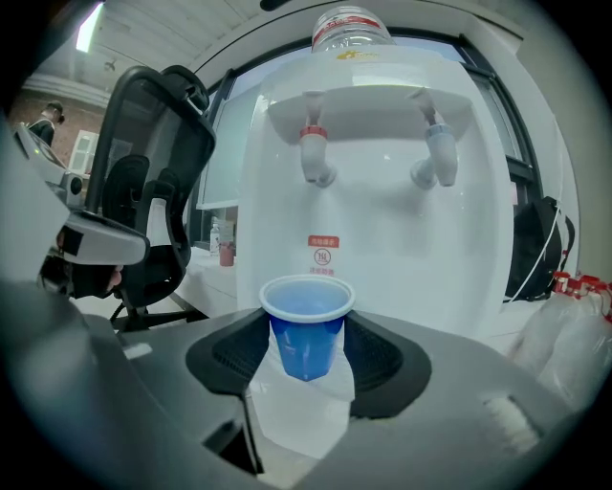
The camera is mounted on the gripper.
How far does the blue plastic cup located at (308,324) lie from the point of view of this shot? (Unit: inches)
Roughly 3.1 inches.
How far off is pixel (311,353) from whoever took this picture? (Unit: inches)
Roughly 3.3 inches.
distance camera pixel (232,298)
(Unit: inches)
Roughly 20.7 inches.
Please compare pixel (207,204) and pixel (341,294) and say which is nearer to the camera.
Pixel (341,294).
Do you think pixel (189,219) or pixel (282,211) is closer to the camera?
Pixel (282,211).
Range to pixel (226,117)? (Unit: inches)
Roughly 40.3 inches.
